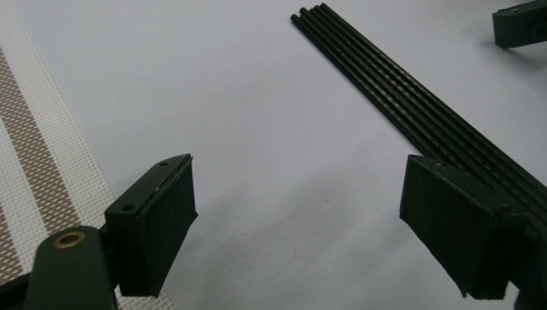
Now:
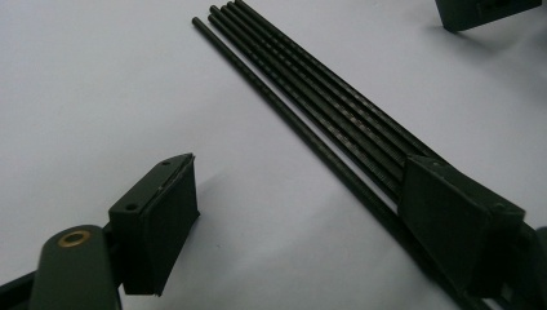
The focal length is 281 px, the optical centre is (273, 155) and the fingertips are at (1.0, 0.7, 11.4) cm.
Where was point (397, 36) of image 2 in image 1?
[457, 48]
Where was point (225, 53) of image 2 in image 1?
[316, 48]
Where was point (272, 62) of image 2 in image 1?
[357, 59]
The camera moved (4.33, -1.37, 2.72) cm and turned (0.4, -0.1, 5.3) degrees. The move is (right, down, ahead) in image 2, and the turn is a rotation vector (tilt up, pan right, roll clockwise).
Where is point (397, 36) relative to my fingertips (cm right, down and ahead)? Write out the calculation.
In image 1: (457, 48)
Lens distortion: small
With the camera's turn undone = (457, 48) rotated by (-0.4, 0.1, -5.3) degrees = (447, 34)
Shift in x = 447 − 397 = 50 px
Pixels from centre = 447 − 273 = 174 px
Depth = (focal length × move right − pixels from centre × move ahead) / shift = (281 × 4.33 − 174 × 2.72) / 50 = (1216.73 − 473.28) / 50 = 743.45 / 50 = 14.9 cm
Right of the camera = (x − centre x) × depth / focal length = (397 − 273) × 14.9 / 281 = 6.6 cm
Down from the camera = (y − centre y) × depth / focal length = (36 − 155) × 14.9 / 281 = -6.3 cm
Offset = (right, down, depth) − fingertips = (6.6, -6.3, 14.9) − (1.0, 0.7, 11.4) = (5.6, -7.0, 3.5) cm
Between the fingers? no
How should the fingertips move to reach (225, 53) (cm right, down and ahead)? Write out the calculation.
In image 1: (316, 48)
Lens distortion: small
With the camera's turn undone = (316, 48) rotated by (-0.4, 0.1, -5.3) degrees = (306, 47)
Shift in x = 306 − 225 = 81 px
Pixels from centre = 306 − 273 = 33 px
Depth = (focal length × move right − pixels from centre × move ahead) / shift = (281 × 4.33 − 33 × 2.72) / 81 = (1216.73 − 89.76) / 81 = 1126.97 / 81 = 13.9 cm
Right of the camera = (x − centre x) × depth / focal length = (225 − 273) × 13.9 / 281 = -2.4 cm
Down from the camera = (y − centre y) × depth / focal length = (53 − 155) × 13.9 / 281 = -5.0 cm
Offset = (right, down, depth) − fingertips = (-2.4, -5.0, 13.9) − (1.0, 0.7, 11.4) = (-3.4, -5.7, 2.5) cm
Between the fingers? no
